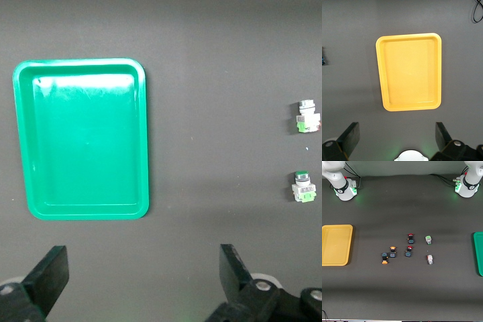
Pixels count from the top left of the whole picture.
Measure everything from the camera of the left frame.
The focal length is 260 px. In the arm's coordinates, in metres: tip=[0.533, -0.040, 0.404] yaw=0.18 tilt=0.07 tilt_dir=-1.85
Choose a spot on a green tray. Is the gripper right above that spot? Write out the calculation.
Green tray: at (81, 137)
Where the gripper would land: (162, 164)
Offset right in the image ≈ -0.171 m
Offset up in the image ≈ 0.061 m
Image right, in the arm's axes = (cos(yaw), sin(yaw)) = (cos(0.18), sin(0.18)) = (0.984, 0.179)
Image up, in the arm's axes = (-sin(yaw), cos(yaw)) = (-0.179, 0.984)
Move = offset right × image right + offset up × image up = -0.171 × (0.984, 0.179) + 0.061 × (-0.179, 0.984) = (-0.179, 0.029) m
New position = tip + move = (0.533, -0.040) + (-0.179, 0.029) = (0.354, -0.011) m
Distance to move = √((-0.179)² + 0.029²) = 0.181 m
Lined up (within 0.02 m)? 0.181 ≥ 0.02, so no
